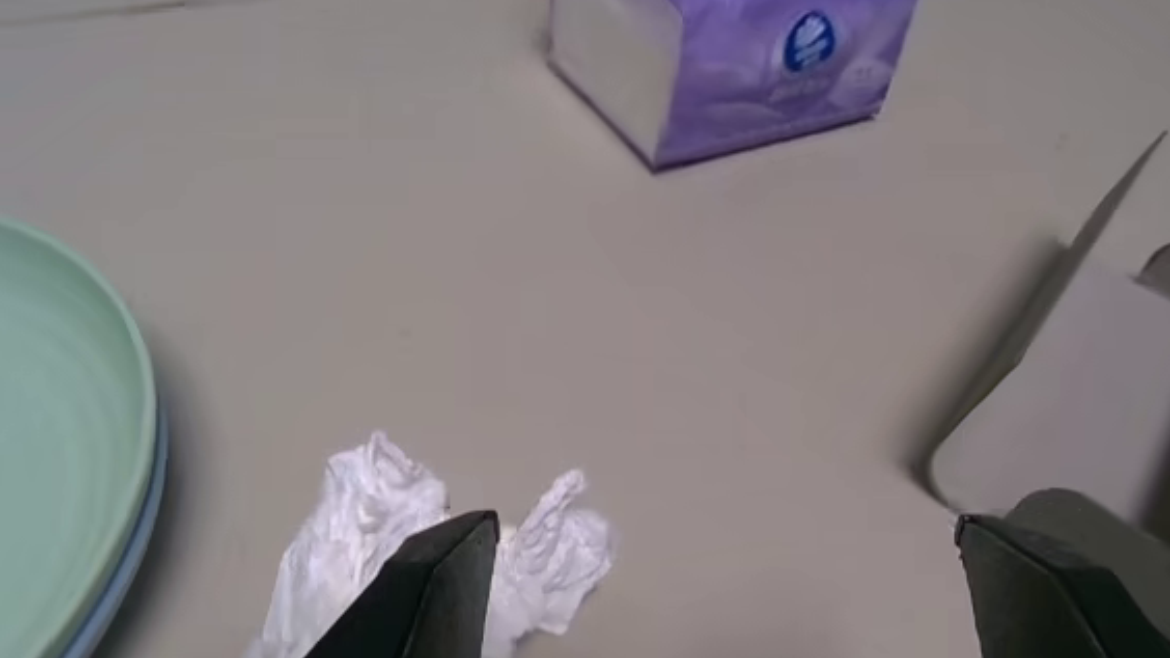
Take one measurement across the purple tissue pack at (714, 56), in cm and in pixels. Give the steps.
Actual size ≈ 14.6 cm
Endpoints: (550, 56), (899, 56)
Apparent size = 899 - 550 = 349 px
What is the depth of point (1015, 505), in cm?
22.6
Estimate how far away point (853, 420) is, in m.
0.246
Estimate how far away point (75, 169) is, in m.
0.273
